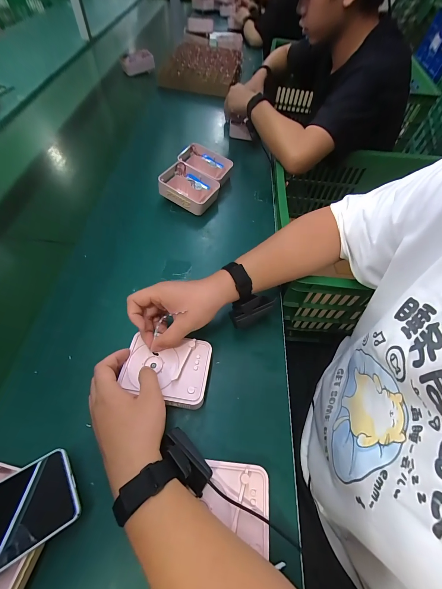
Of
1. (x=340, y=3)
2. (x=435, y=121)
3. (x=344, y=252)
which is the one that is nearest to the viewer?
(x=344, y=252)

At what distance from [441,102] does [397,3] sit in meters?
1.013

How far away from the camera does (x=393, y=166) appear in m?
0.703

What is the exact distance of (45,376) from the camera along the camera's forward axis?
17.60 inches

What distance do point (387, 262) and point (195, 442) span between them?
370 millimetres

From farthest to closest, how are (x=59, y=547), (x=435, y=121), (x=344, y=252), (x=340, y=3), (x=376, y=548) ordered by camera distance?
(x=435, y=121) > (x=340, y=3) > (x=344, y=252) > (x=59, y=547) > (x=376, y=548)

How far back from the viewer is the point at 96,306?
0.484m

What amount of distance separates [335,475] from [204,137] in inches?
40.95

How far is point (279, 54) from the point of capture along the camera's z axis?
2.652 feet

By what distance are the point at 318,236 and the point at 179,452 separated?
1.123 feet

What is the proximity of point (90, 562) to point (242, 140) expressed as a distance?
3.270 ft

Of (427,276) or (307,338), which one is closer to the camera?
(427,276)

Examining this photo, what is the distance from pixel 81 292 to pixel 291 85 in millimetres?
1059

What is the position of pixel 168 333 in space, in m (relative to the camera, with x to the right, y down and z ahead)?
(-0.076, 0.056, 0.364)

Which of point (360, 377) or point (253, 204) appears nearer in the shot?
point (360, 377)

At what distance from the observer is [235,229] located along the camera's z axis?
0.607 m

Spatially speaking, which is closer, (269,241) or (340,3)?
(269,241)

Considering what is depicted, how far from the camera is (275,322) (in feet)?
1.512

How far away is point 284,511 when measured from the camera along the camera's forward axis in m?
0.329

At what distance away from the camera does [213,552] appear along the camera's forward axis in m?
0.223

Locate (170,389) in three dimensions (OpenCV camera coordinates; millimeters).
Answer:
(-72, 136, 360)

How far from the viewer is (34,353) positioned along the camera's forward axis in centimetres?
44.9

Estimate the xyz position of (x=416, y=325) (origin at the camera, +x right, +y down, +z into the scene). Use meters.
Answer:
(0.210, 0.034, 0.272)
